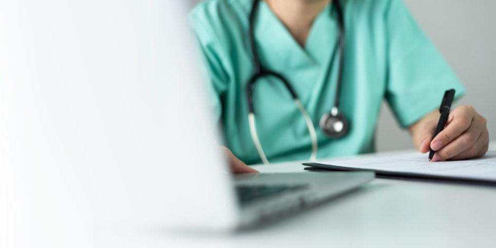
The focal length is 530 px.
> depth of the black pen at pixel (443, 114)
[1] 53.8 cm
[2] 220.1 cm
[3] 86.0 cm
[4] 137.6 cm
[3] 86.0 cm
